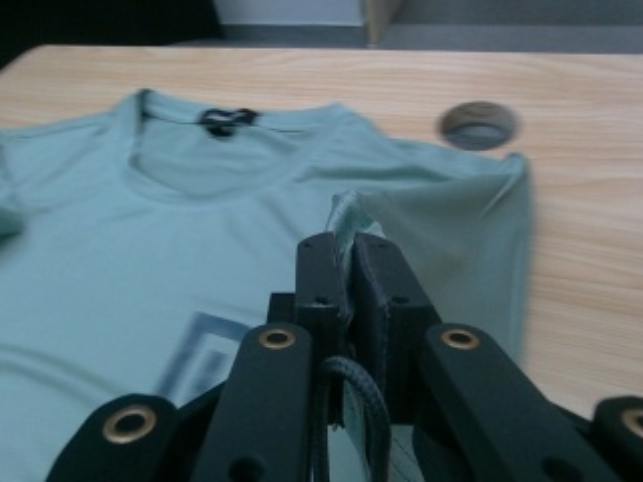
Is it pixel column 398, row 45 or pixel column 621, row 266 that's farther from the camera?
pixel column 398, row 45
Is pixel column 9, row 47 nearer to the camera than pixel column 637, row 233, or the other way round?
pixel column 637, row 233
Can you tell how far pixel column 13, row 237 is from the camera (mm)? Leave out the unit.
305
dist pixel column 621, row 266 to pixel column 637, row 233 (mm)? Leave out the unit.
22
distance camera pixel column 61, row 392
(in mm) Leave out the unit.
220
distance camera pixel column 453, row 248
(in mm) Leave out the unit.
219
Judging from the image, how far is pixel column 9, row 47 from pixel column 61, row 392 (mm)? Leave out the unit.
1334
